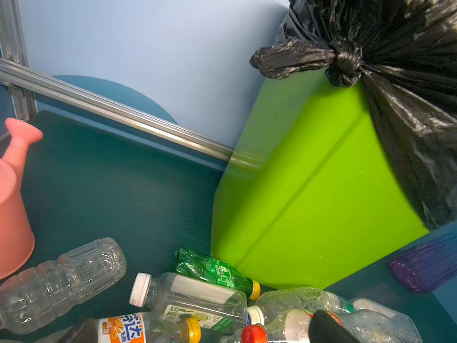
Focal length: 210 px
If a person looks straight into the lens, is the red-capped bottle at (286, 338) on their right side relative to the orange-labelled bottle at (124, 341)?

No.

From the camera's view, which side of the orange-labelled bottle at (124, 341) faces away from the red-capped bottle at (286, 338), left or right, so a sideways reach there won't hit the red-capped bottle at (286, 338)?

Left.

